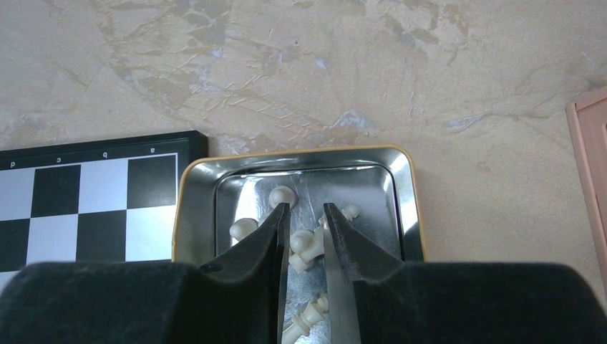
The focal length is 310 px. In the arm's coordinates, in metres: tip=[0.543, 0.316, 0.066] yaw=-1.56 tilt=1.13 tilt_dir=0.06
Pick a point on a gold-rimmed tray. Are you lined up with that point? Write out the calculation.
Gold-rimmed tray: pixel (187, 188)
Where the gripper would land, going straight down: (313, 217)
Error right in the image ≈ -0.059 m
Error up in the image ≈ 0.011 m
Image right, in the arm's axes = (cos(yaw), sin(yaw)) = (cos(-1.56), sin(-1.56)) = (0.011, -1.000)
Image up, in the arm's axes = (-sin(yaw), cos(yaw)) = (1.000, 0.011)
Move = error right × image right + error up × image up = -0.059 × (0.011, -1.000) + 0.011 × (1.000, 0.011) = (0.010, 0.059) m
New position = tip + move = (0.543, 0.316) + (0.010, 0.059) = (0.553, 0.375) m
Distance to move = √(0.010² + 0.059²) = 0.060 m
Lined up (within 0.02 m)? 0.060 ≥ 0.02, so no
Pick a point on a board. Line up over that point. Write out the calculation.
Board: pixel (86, 208)
Where the gripper would land, going straight down: (313, 217)
Error right in the image ≈ -0.140 m
Error up in the image ≈ 0.006 m
Image right, in the arm's axes = (cos(yaw), sin(yaw)) = (cos(-1.56), sin(-1.56)) = (0.011, -1.000)
Image up, in the arm's axes = (-sin(yaw), cos(yaw)) = (1.000, 0.011)
Move = error right × image right + error up × image up = -0.140 × (0.011, -1.000) + 0.006 × (1.000, 0.011) = (0.004, 0.140) m
New position = tip + move = (0.543, 0.316) + (0.004, 0.140) = (0.547, 0.456) m
Distance to move = √(0.004² + 0.140²) = 0.140 m
Lined up already (within 0.02 m)? 0.140 ≥ 0.02, so no
